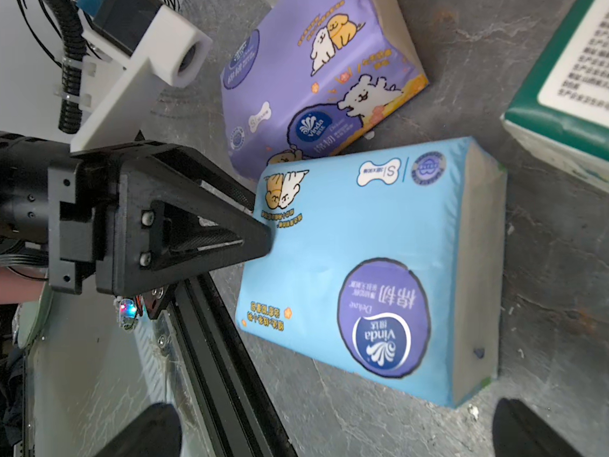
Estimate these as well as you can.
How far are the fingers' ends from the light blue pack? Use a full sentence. The light blue pack lies roughly 6.2 cm from the fingertips.
